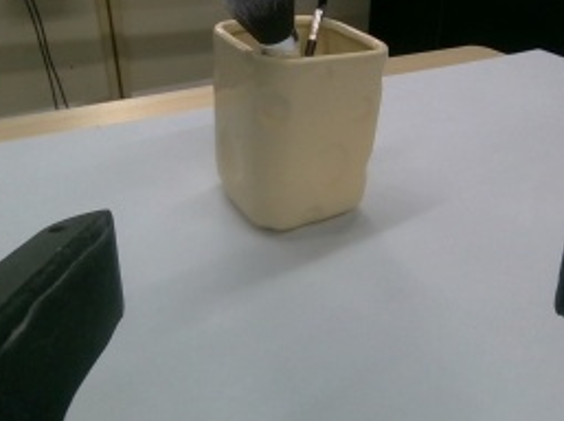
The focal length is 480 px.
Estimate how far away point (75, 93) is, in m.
1.395
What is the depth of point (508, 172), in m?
0.375
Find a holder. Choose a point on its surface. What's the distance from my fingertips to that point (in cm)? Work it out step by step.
Where the fingertips would meet: at (333, 228), depth ~ 11.4 cm
Holder: at (297, 126), depth ~ 24.7 cm
Ahead = object depth - fingertip depth = 24.7 - 11.4 = 13.3 cm
Right of the fingertips ~ -0.7 cm
Down from the fingertips ~ -4.4 cm
Distance = sqrt(ahead**2 + right**2 + down**2) = sqrt(13.3**2 + (-0.7)**2 + (-4.4)**2) = 14.0 cm
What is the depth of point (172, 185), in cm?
33.0
